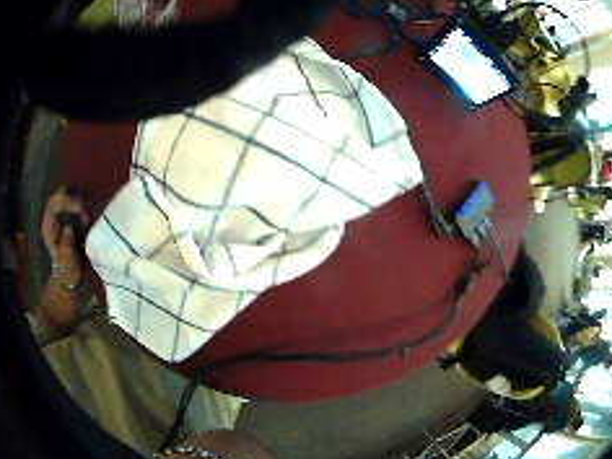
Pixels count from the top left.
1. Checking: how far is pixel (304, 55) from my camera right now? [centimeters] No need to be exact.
13 cm
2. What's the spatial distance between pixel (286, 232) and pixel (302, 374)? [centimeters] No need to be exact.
17 cm
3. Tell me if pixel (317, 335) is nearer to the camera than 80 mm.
No
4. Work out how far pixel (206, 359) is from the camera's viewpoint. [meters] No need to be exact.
0.19 m
